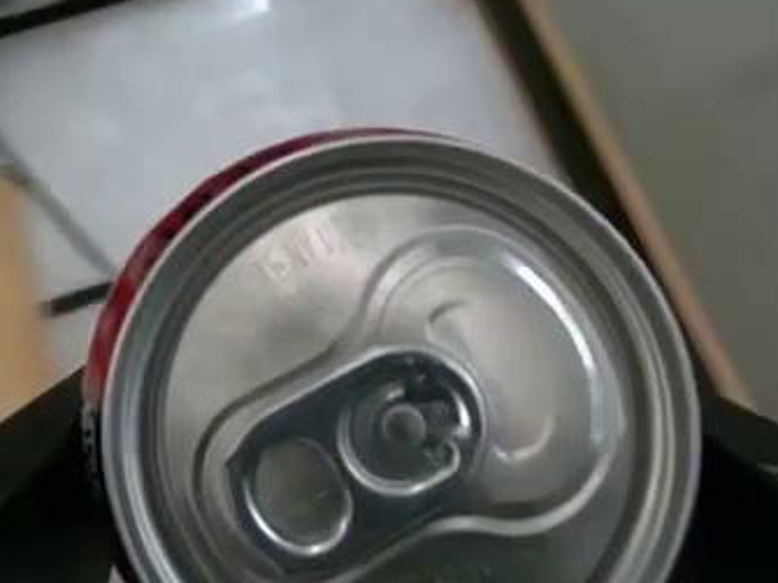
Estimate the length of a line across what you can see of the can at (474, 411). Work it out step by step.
True size ≈ 5.8 cm
Edges: (87, 411), (697, 411)
Apparent size = 697 - 87 = 610 px
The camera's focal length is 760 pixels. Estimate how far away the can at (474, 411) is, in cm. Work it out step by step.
Depth = focal length × true size / apparent size = 760 × 5.8 / 610 = 7.2 cm
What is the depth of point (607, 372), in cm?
7.0
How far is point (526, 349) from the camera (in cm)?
7.0
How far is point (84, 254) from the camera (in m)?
0.472
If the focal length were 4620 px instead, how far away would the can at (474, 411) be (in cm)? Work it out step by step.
Depth = focal length × true size / apparent size = 4620 × 5.8 / 610 = 43.9 cm
